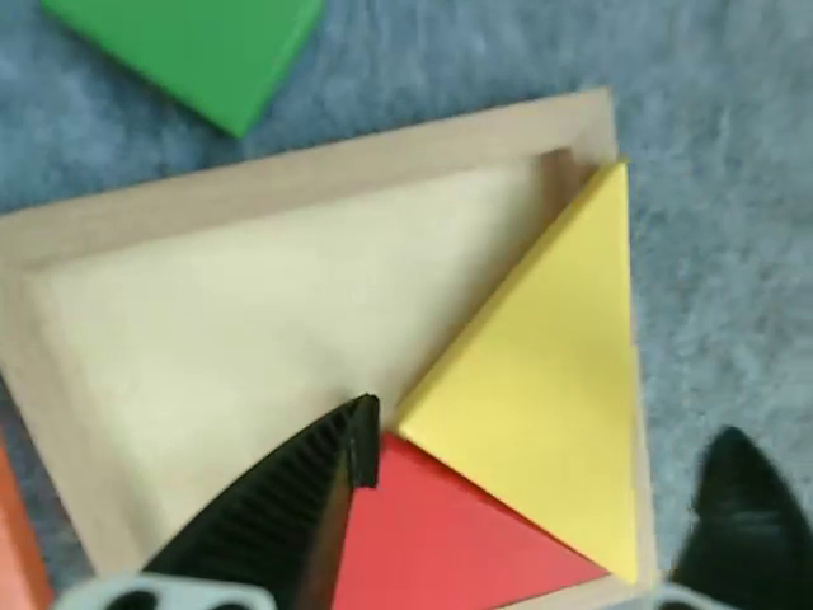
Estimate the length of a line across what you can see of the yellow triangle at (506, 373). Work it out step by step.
Actual size ≈ 4.4 cm
Edge pixels: (427, 374), (634, 373)
Size in pixels = √((634 - 427)² + (374 - 373)²) = 207 px
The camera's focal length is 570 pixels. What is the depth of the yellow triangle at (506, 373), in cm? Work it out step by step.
Depth = focal length × actual size / size in pixels = 570 × 4.4 / 207 = 12.1 cm
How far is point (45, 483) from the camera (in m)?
0.117
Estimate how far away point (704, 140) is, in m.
0.125
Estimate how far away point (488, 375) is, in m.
0.115
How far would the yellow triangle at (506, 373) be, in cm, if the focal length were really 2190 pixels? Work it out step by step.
Depth = focal length × actual size / size in pixels = 2190 × 4.4 / 207 = 46.6 cm
